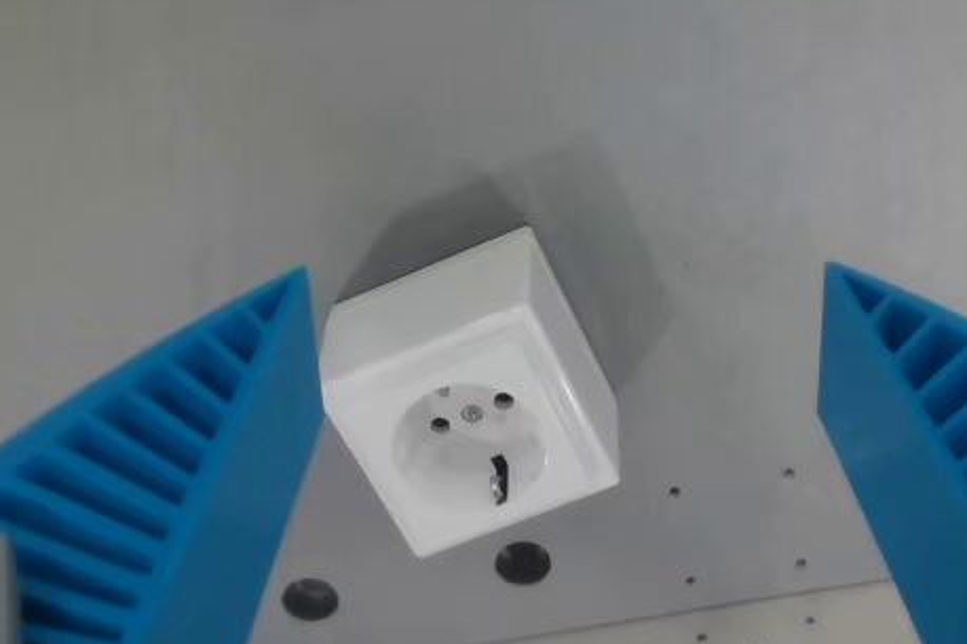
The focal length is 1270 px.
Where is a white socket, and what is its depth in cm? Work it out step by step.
Pixel: (465, 389)
Endpoints: (416, 272), (518, 520)
Apparent size = sqrt((518 - 416)^2 + (520 - 272)^2) = 268 px
Physical size: about 7.3 cm
Distance from the camera = focal length * physical size / apparent size = 1270 * 7.3 / 268 = 34.6 cm
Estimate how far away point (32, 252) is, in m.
0.354
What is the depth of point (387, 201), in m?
0.350
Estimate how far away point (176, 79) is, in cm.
33.2
